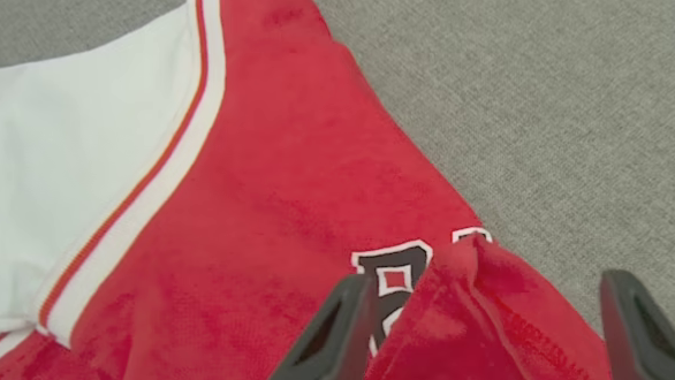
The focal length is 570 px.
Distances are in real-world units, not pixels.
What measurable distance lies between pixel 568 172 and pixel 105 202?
0.163m

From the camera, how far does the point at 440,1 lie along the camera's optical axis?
0.258 meters

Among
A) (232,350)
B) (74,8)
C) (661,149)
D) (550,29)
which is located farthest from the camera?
(74,8)

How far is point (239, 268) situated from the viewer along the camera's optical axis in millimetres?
183

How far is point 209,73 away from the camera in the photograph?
0.241 m

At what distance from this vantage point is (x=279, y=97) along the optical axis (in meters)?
0.222

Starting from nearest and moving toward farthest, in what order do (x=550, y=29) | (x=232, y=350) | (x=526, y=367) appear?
(x=526, y=367) → (x=232, y=350) → (x=550, y=29)

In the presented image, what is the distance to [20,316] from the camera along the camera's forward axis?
0.659 feet

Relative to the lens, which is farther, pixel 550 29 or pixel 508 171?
pixel 550 29

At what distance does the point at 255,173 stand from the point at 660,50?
0.560 feet

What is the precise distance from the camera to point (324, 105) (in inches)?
8.43

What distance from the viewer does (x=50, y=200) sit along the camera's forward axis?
23.3 cm

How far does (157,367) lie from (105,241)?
0.160ft

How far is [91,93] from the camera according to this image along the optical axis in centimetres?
26.0

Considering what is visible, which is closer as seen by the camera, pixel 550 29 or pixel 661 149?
pixel 661 149

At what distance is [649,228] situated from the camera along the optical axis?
174 millimetres

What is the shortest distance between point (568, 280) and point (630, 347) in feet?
0.313

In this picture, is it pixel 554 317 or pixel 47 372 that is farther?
pixel 47 372

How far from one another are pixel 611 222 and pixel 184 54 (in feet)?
0.594

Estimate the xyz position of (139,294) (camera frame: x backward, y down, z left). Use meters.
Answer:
(-0.184, 0.032, 0.058)

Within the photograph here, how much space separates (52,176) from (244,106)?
0.079m

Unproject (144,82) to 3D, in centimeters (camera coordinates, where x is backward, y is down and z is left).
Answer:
(-25.6, -4.3, 7.6)

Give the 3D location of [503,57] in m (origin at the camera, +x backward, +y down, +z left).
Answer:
(-0.232, -0.055, -0.068)
